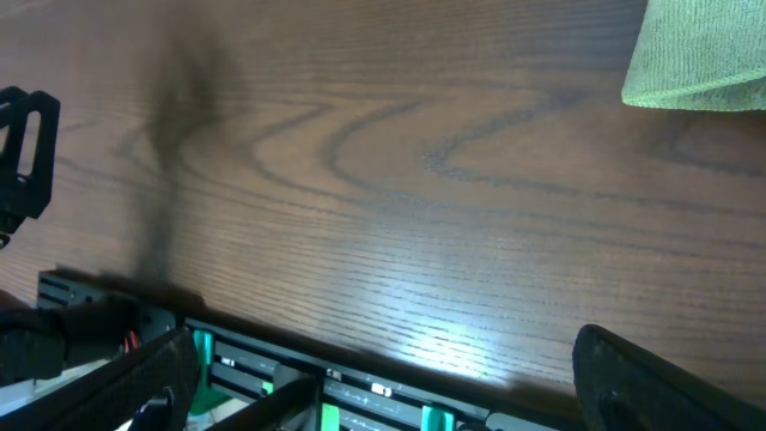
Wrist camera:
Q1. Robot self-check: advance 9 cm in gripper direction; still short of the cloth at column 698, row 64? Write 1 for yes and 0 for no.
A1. 1

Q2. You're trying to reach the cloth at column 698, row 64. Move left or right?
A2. Easy: right.

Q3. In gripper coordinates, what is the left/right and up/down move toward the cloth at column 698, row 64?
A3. You'd move 15.8 cm to the right and 5.9 cm up.

